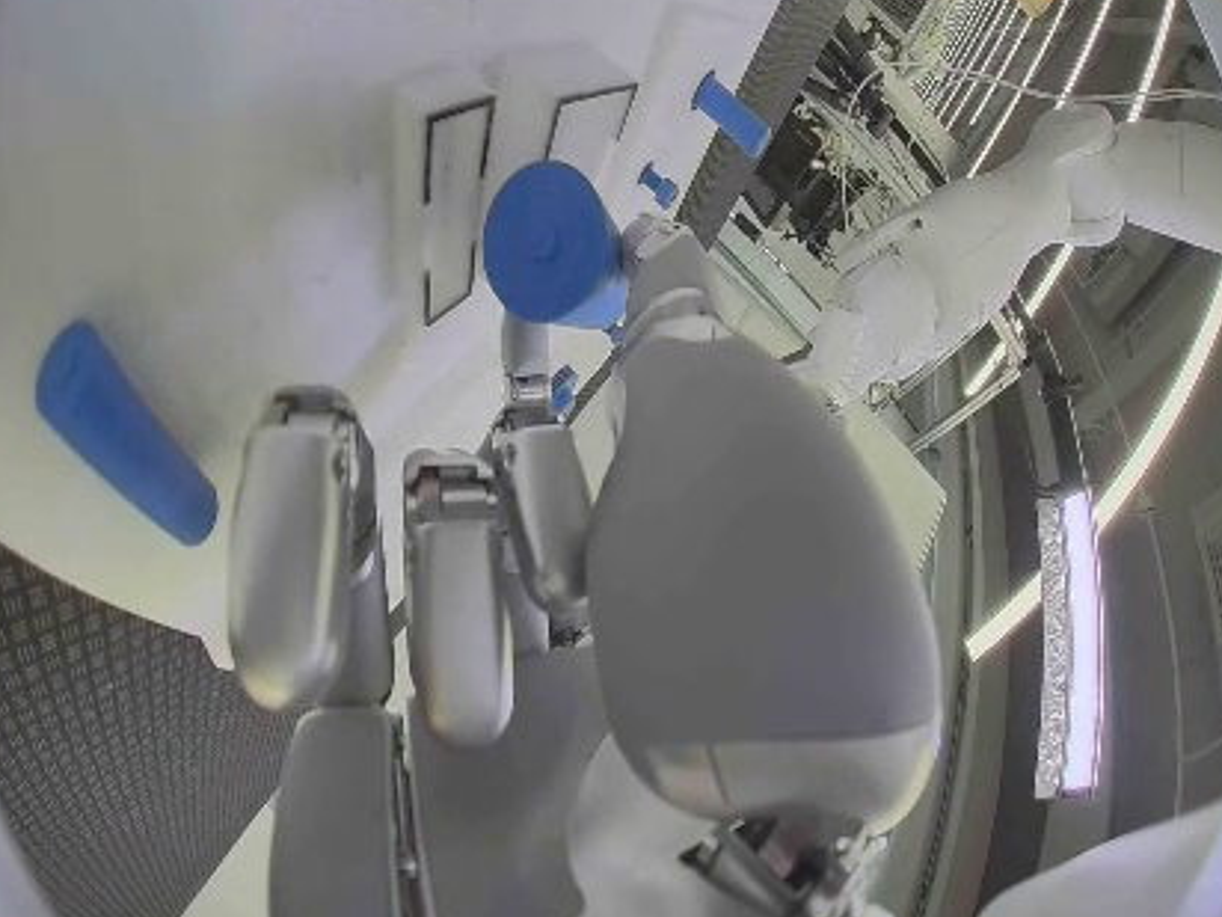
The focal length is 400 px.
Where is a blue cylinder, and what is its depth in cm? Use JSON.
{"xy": [737, 123], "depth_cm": 18.1}
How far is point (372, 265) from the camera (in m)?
0.094
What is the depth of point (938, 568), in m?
2.023
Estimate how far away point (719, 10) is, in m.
0.154
